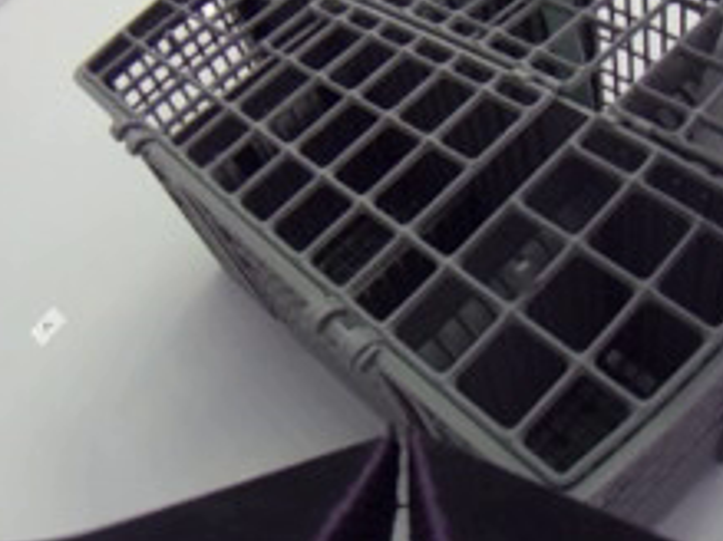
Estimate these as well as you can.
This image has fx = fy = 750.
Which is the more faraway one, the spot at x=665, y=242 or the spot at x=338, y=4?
The spot at x=338, y=4.
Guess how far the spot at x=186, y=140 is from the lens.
Around 20.4 cm.
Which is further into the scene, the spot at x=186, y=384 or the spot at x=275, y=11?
The spot at x=186, y=384.
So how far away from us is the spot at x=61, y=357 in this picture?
Around 33.2 cm.
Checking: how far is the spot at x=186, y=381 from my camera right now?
Around 30.4 cm.
